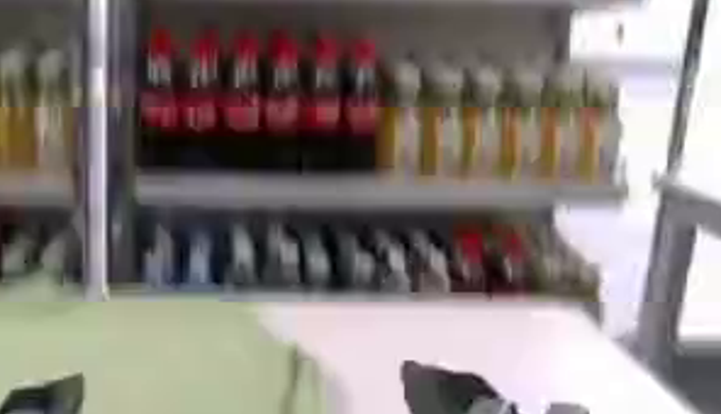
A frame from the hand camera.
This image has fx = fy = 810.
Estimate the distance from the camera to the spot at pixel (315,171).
1.45 metres
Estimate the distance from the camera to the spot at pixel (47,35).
1.55 metres
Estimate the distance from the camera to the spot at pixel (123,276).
1.36 metres
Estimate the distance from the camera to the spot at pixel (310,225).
1.66 metres
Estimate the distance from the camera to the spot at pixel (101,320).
0.64 metres
